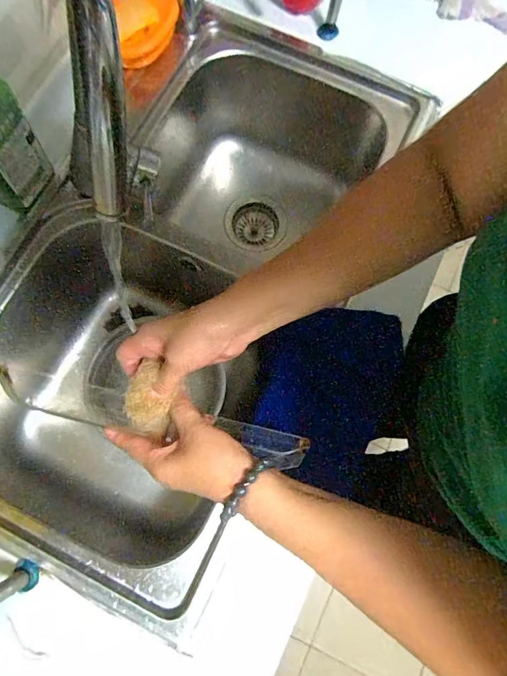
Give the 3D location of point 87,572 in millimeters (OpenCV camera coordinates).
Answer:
(-176, 249, 391)

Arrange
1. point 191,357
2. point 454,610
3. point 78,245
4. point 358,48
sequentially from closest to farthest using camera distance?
point 454,610 < point 191,357 < point 78,245 < point 358,48

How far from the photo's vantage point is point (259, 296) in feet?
1.146

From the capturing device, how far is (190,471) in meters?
0.316

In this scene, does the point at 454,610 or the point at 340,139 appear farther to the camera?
the point at 340,139

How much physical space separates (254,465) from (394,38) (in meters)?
1.110

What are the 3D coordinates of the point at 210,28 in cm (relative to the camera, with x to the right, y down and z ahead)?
(-6.9, -45.9, 62.0)

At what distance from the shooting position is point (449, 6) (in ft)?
2.130

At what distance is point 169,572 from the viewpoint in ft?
1.330

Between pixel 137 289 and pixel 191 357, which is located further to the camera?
pixel 137 289

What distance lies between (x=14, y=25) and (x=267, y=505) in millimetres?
595

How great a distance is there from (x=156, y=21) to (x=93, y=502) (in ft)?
2.265

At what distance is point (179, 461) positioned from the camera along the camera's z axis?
32.2 cm

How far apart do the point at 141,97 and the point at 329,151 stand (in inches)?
12.83

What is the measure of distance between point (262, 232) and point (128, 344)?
0.476 metres

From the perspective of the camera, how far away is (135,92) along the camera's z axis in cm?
59.7

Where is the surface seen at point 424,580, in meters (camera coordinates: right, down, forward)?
(0.112, 0.163, 0.265)

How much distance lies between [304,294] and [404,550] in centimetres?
21.3

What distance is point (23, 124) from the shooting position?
1.423 feet

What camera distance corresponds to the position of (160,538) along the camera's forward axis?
54.0cm

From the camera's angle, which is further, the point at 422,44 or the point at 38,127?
the point at 422,44

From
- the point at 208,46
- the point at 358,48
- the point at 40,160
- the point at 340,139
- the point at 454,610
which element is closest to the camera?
the point at 454,610

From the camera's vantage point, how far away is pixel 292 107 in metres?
0.686
